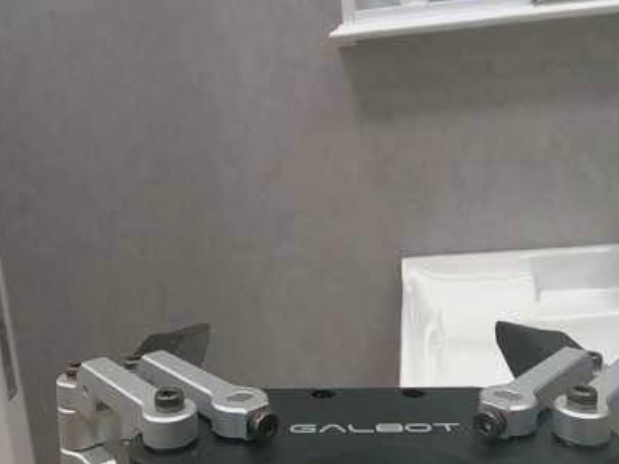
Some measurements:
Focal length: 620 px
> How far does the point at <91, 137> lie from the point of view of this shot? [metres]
About 1.085 metres.
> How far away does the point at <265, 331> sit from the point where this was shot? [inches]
About 43.8 inches.
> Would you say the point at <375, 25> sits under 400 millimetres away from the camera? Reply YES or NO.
NO.
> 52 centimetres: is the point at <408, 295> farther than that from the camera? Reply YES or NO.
YES.
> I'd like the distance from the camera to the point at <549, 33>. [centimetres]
About 93.1 centimetres.
